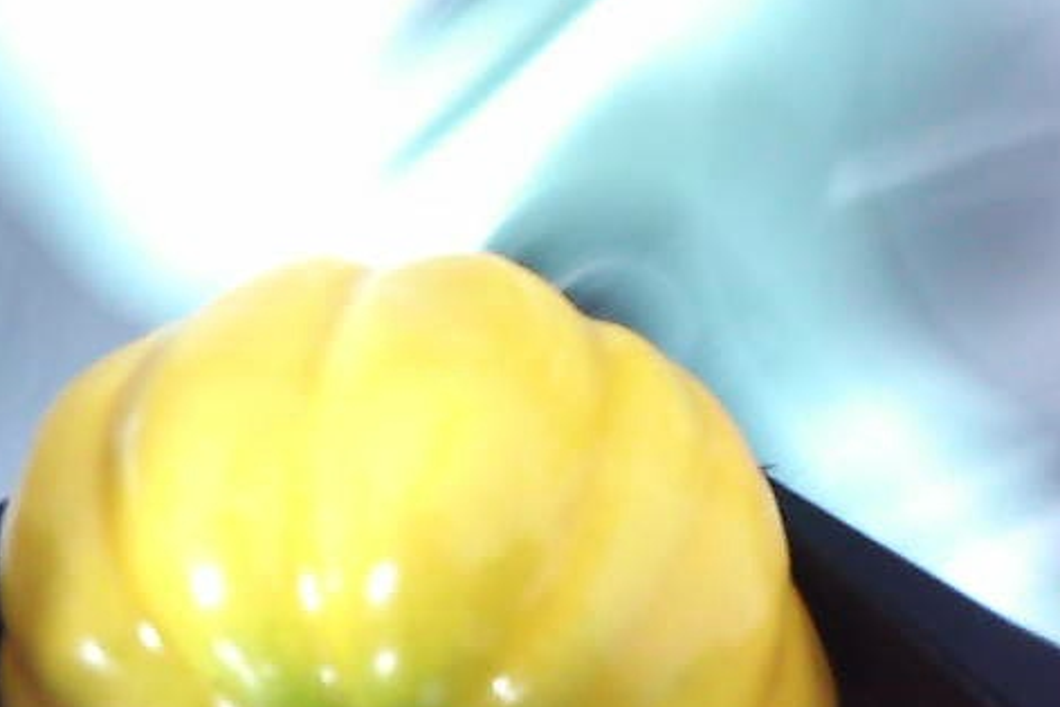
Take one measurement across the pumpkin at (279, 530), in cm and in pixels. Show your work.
True size ≈ 7.3 cm
Edge pixels: (5, 530), (782, 530)
Size in the image = 782 − 5 = 777 px
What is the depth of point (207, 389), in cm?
9.1
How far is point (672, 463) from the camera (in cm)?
8.8
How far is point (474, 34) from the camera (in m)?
0.18
